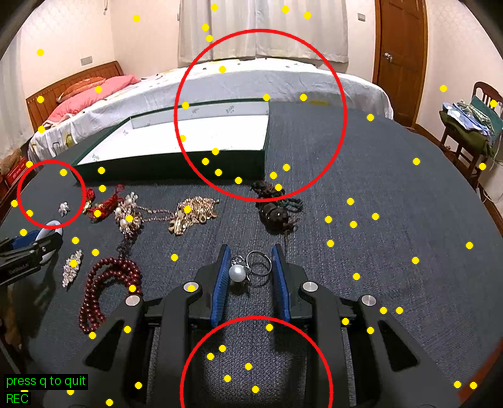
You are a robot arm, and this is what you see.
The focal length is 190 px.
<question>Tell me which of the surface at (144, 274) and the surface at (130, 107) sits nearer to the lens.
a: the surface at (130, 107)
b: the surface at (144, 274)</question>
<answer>b</answer>
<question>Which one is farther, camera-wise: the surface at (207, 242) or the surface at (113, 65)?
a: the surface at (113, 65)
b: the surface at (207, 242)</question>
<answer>a</answer>
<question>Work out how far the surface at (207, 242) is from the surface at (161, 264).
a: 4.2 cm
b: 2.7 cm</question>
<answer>a</answer>
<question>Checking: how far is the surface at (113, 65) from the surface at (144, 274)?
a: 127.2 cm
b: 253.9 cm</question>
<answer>b</answer>
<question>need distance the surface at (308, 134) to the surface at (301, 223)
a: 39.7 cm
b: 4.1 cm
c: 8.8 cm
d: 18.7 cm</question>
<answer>d</answer>
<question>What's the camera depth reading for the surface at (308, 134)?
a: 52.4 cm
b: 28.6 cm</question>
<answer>b</answer>
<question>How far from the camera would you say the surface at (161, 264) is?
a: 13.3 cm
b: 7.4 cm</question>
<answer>a</answer>
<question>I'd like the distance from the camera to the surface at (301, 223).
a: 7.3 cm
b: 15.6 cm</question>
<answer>b</answer>
